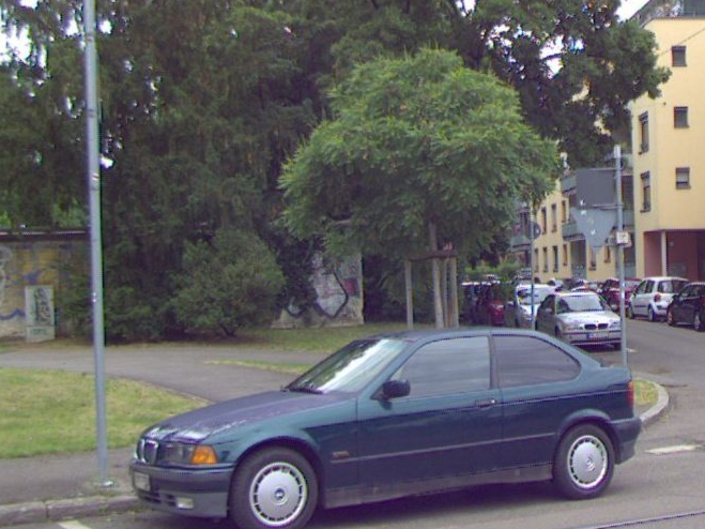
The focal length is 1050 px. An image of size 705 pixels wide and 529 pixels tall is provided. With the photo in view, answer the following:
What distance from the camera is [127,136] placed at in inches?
914

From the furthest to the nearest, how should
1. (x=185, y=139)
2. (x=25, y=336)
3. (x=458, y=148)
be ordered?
1. (x=185, y=139)
2. (x=25, y=336)
3. (x=458, y=148)

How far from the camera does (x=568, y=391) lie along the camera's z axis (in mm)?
8419

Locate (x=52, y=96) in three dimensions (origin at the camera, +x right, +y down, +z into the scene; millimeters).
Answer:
(-5690, -3087, 21059)

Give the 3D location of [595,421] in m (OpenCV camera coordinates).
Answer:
(2.02, 1.25, 8.57)

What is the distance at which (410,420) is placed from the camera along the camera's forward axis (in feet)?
25.2

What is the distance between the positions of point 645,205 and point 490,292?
16.7 m

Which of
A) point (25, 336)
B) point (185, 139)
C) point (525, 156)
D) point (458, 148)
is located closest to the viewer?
point (458, 148)

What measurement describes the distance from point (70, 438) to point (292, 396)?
12.4 ft

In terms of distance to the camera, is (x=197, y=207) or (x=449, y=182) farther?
(x=197, y=207)

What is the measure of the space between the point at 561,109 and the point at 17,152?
12907 mm

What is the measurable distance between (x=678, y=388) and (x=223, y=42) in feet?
49.2

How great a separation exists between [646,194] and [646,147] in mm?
2183

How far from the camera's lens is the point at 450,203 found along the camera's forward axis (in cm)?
1513

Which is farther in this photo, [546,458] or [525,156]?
[525,156]

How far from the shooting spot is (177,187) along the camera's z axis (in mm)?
23328

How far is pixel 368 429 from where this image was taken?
7.59m

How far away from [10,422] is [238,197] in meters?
11.3

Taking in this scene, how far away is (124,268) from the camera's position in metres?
23.6

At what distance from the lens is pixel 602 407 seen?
8.70 meters

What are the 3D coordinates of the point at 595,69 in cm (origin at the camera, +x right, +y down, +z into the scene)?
(566, -435, 2401)

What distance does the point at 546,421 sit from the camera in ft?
27.2

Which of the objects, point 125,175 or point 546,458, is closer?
point 546,458
